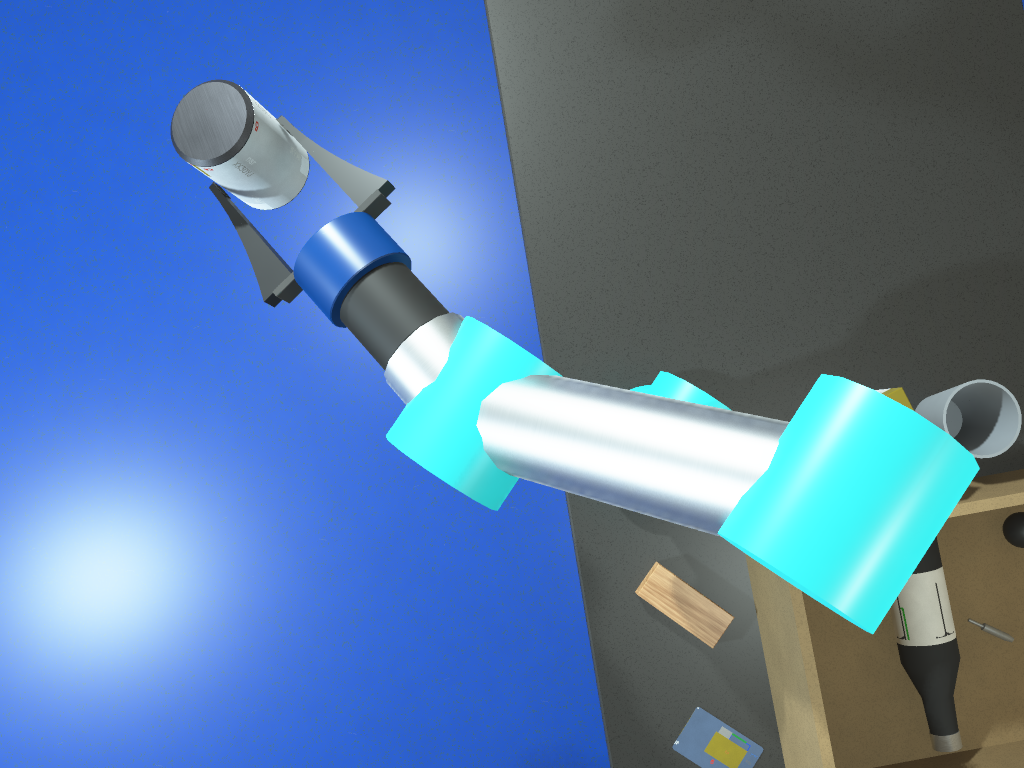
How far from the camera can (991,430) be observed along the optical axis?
3.513 feet

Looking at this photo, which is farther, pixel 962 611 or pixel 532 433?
pixel 962 611

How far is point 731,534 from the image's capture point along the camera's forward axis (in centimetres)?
56.9

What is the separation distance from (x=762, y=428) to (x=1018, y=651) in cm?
71.2

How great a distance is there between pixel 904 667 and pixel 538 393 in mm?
630

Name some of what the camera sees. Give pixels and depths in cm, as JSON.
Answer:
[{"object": "card", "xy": [715, 743], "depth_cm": 111.6}, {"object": "bottle", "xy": [930, 646], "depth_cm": 106.1}]

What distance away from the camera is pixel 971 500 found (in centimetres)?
96.8

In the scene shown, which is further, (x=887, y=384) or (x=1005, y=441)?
(x=887, y=384)

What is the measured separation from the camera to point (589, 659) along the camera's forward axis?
2040 mm

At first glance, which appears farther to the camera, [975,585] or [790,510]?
[975,585]

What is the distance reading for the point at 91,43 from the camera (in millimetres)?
2094

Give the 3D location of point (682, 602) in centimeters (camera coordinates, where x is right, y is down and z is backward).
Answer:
(18.4, 23.6, -110.3)

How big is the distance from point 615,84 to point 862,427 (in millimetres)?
707

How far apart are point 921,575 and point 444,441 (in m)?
0.61

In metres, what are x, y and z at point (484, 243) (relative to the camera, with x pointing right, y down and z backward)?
(-0.056, -0.286, -2.077)

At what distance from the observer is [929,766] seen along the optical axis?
1089 mm

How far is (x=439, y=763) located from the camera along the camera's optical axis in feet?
6.66

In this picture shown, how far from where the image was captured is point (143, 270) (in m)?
2.07
